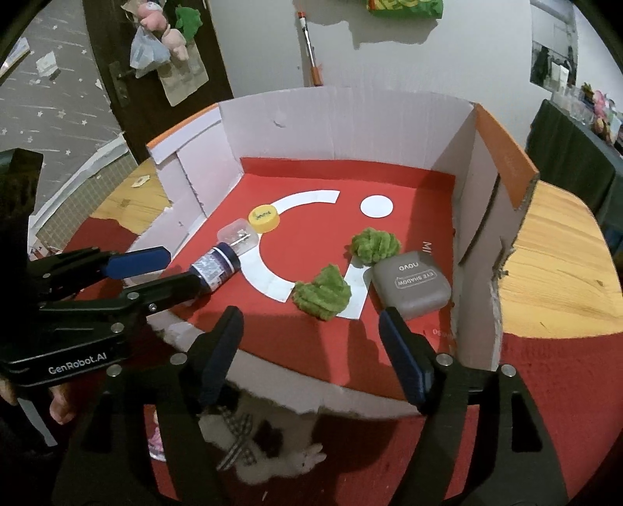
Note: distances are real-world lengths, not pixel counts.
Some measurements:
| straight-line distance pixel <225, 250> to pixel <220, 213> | 9.6 cm |
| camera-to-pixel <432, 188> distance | 22.0 cm |
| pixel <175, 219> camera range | 22.6 cm |
